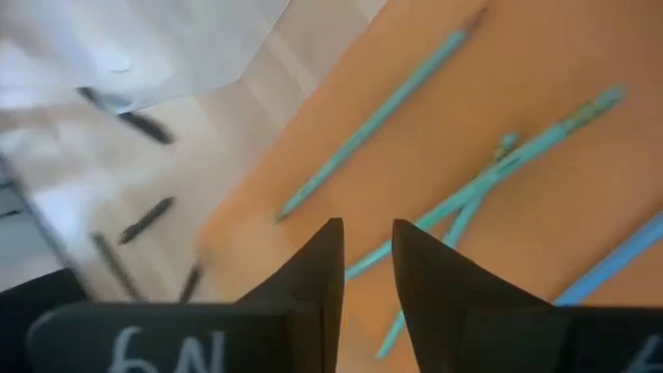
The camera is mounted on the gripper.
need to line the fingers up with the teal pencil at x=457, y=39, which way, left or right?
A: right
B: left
A
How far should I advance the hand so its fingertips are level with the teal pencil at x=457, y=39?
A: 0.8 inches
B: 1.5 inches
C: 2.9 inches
C
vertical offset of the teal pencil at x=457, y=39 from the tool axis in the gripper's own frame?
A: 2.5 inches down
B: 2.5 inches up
B
